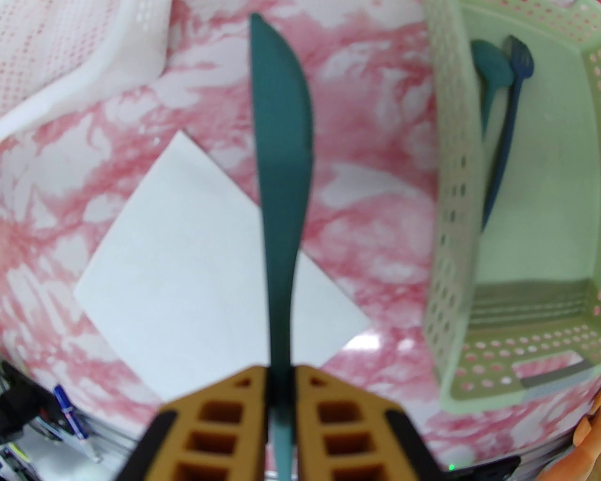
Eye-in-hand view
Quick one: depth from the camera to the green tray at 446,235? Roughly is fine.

165 millimetres

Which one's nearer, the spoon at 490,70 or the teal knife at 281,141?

the teal knife

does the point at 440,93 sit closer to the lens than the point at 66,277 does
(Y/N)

Y

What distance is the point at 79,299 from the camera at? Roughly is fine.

257 millimetres

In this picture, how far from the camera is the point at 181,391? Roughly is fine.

246 millimetres

